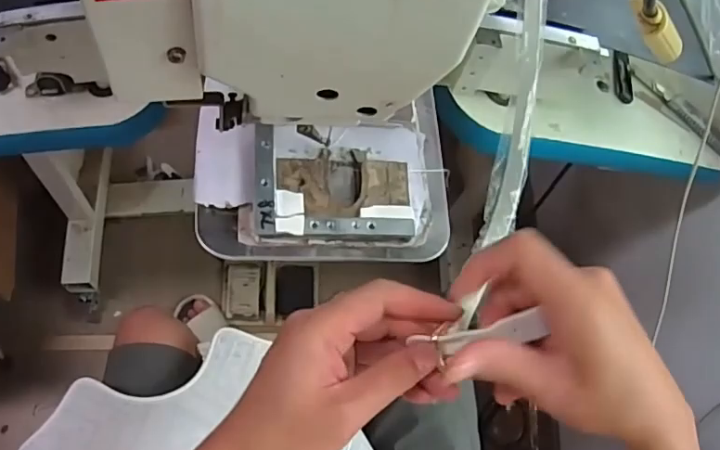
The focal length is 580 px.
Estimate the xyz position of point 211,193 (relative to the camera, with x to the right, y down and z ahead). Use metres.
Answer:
(-0.095, -0.022, 0.365)

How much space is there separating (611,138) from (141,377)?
57.6cm

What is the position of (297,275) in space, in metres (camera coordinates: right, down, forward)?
(-0.131, 0.106, 1.215)

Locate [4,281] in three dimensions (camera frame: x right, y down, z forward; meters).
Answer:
(-0.673, 0.079, 0.946)

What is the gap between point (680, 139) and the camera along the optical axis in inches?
25.29

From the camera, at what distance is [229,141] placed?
38.2cm

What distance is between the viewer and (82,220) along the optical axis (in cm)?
102.9

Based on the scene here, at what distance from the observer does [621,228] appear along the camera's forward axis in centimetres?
107.4

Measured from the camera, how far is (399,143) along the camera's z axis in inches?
16.07

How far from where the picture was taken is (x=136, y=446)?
0.45m

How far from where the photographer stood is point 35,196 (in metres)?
0.98

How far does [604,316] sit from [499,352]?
5.8 centimetres

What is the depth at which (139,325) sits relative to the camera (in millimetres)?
594

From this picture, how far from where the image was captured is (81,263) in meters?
1.01
